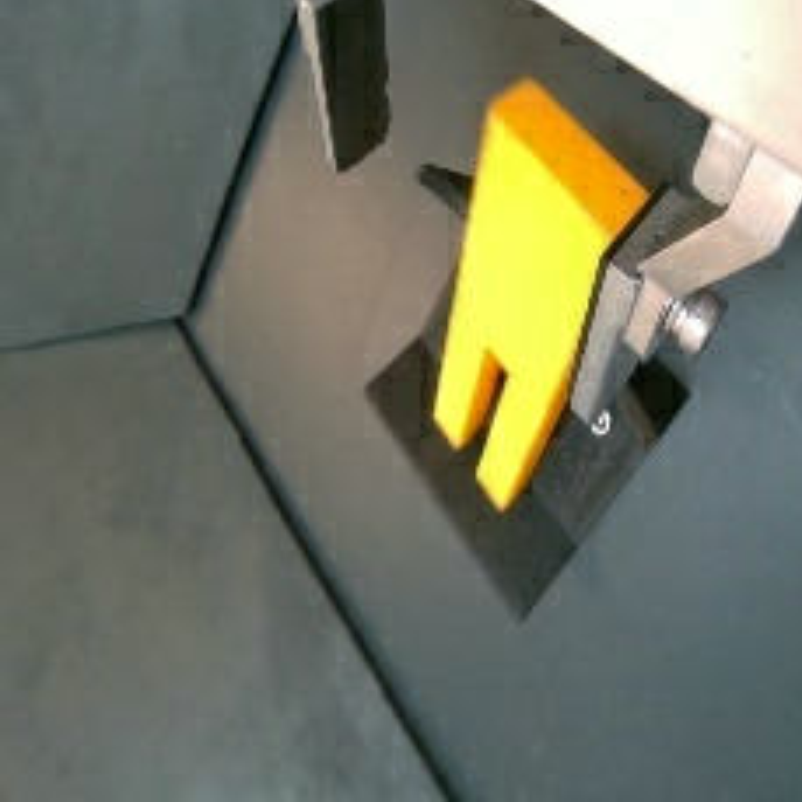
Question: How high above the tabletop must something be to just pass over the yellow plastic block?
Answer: Its top is 0.111 m up.

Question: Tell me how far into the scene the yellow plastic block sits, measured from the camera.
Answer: Roughly 0.162 m from the viewpoint.

